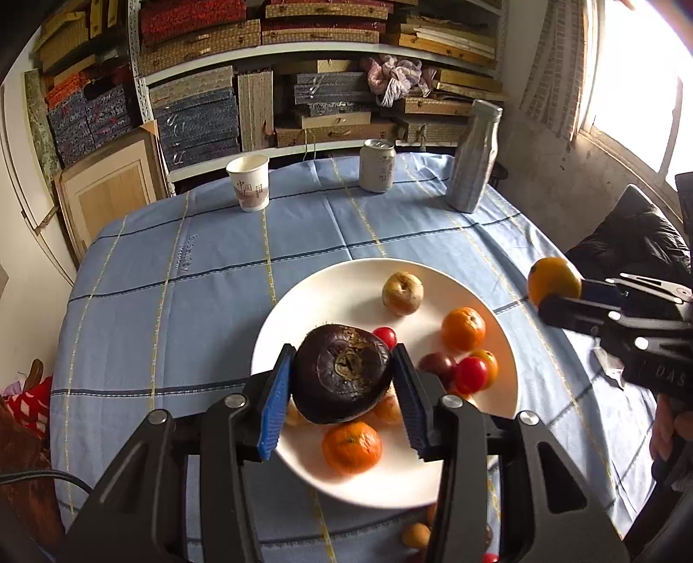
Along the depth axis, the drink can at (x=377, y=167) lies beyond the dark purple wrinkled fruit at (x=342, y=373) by 0.33 metres.
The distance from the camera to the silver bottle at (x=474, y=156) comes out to 0.38 metres.
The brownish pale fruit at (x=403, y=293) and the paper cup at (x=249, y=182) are 0.30 metres apart.
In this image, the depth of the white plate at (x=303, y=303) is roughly 0.27 metres.
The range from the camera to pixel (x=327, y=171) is 0.51 metres.
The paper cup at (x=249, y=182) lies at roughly 0.38 metres from the camera.
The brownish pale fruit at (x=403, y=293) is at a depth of 0.27 metres.
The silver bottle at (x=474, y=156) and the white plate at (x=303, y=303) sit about 0.37 metres from each other.
